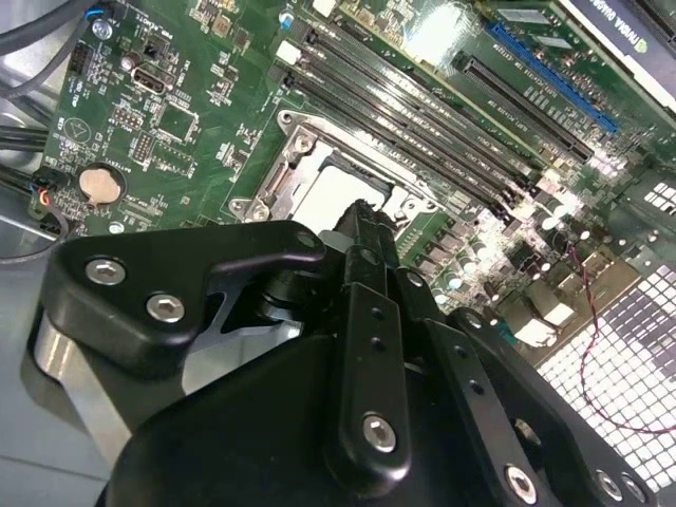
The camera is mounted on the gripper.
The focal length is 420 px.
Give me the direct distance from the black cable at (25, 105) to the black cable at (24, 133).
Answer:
1.4 cm
